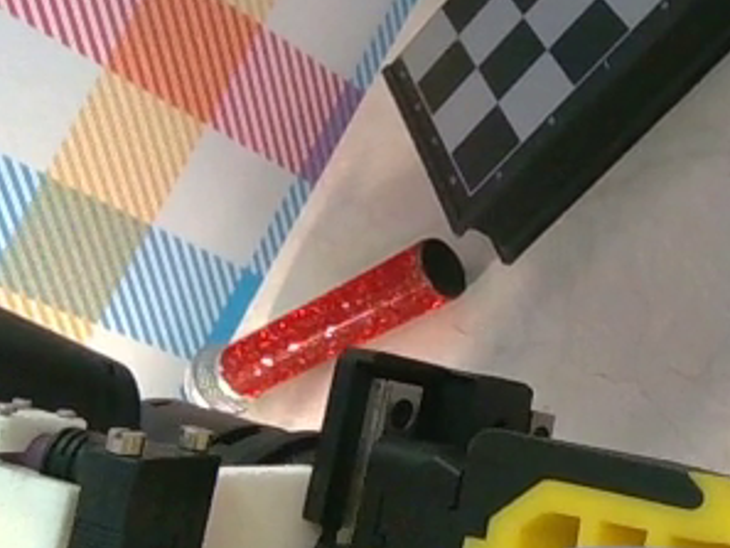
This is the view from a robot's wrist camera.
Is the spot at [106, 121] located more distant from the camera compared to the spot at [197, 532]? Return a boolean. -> true
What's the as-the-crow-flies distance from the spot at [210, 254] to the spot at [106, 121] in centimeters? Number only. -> 13.2
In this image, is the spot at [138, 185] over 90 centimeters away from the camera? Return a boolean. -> false
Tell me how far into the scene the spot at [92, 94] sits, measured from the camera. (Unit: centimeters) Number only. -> 70.5
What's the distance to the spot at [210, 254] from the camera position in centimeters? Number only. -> 78.3
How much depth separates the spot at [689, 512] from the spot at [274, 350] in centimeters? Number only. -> 47.7
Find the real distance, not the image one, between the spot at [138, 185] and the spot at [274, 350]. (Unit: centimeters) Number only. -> 19.9
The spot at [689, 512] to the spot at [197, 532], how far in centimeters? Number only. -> 7.4
